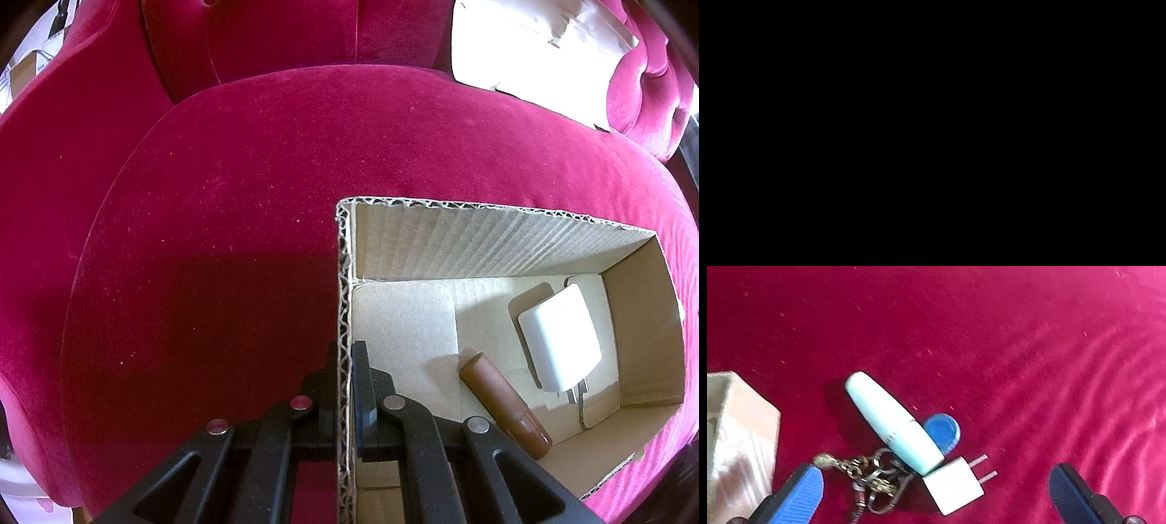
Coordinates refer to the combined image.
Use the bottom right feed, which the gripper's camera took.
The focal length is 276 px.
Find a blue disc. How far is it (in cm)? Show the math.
Position in the image: (943, 436)
Edges: (932, 416), (956, 446)
Size in pixels = √((956 - 932)² + (446 - 416)²) = 38 px
Real size ≈ 2.7 cm
Depth = focal length · real size / size in pixels = 276 · 2.7 / 38 = 19.6 cm
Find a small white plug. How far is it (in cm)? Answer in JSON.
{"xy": [954, 485], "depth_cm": 16.1}
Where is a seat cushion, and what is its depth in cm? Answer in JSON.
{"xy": [1077, 365], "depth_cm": 22.2}
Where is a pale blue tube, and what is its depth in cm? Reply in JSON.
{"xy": [893, 429], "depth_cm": 17.6}
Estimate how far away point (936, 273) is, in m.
0.26
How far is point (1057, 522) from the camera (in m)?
0.17
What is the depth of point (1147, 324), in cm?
24.8
